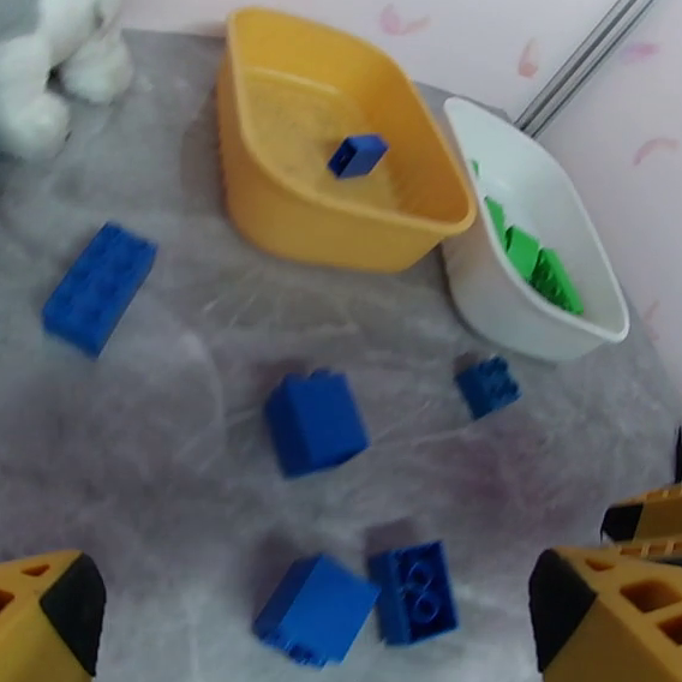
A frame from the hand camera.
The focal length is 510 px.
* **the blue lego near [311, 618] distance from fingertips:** 10.4 cm
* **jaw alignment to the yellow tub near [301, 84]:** left 1.6 cm; up 9.4 cm
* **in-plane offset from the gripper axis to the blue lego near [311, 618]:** left 0.5 cm; down 9.3 cm
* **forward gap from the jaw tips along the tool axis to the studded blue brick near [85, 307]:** 13.6 cm
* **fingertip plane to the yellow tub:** 41.7 cm
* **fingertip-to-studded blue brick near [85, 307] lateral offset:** left 10.8 cm
